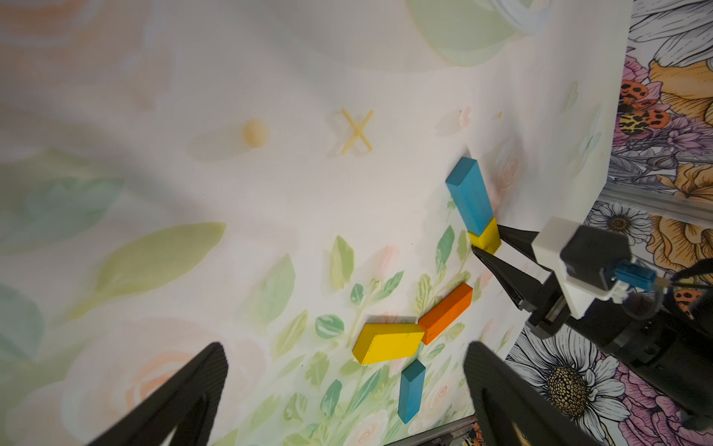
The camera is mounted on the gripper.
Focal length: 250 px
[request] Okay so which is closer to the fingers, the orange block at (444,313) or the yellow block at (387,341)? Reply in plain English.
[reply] From the fingertips, the nearer of the orange block at (444,313) and the yellow block at (387,341) is the yellow block.
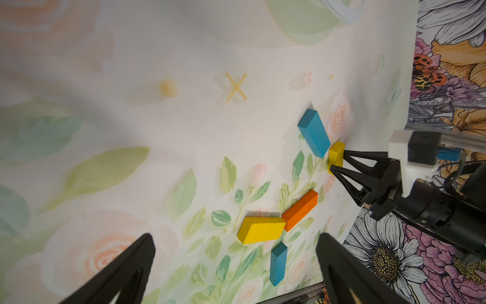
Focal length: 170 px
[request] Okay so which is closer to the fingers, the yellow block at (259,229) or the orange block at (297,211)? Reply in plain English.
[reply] From the fingertips, the nearer of the yellow block at (259,229) and the orange block at (297,211) is the yellow block.
